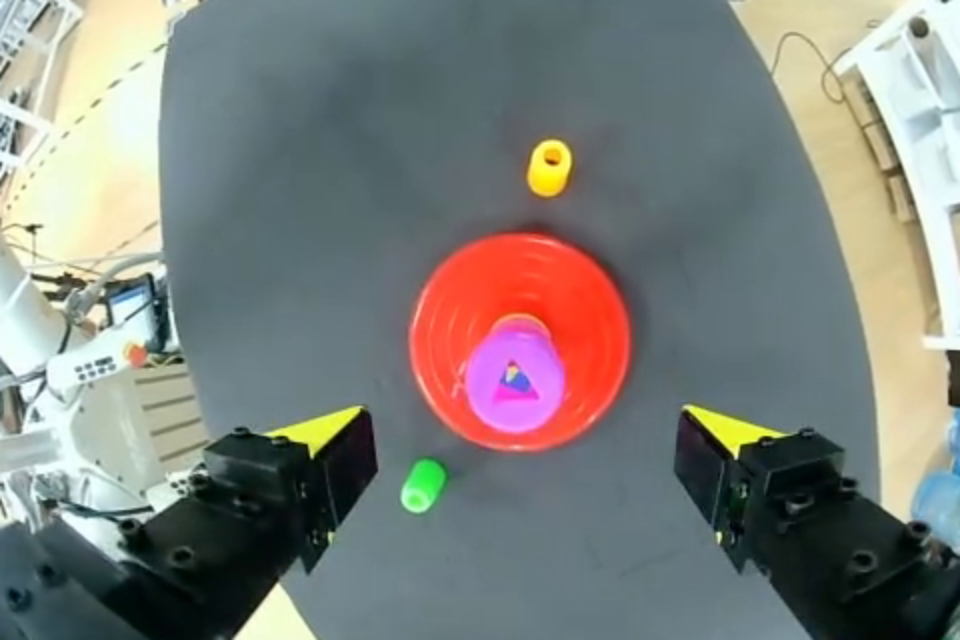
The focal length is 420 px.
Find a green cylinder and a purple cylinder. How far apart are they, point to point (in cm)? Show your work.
Green cylinder: at (429, 475), depth ≈ 30.0 cm
Purple cylinder: at (513, 369), depth ≈ 12.7 cm
Offset in the image plane ≈ 15.6 cm
Depth offset = 30.0 − 12.7 = 17.3 cm
Straight-line distance = √(offset in the image plane² + depth offset²) = √(15.6² + 17.3²) = 23.3 cm
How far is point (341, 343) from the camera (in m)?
0.328
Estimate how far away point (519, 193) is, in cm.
34.5
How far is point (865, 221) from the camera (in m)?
1.119
